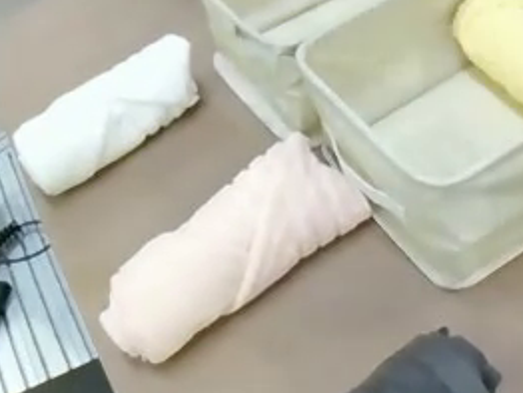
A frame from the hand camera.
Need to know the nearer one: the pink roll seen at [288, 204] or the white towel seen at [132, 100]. The pink roll
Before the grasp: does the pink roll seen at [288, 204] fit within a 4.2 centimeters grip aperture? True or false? False
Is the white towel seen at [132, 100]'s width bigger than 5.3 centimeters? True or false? True
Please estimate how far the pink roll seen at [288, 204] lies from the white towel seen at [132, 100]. About 24.9 centimeters
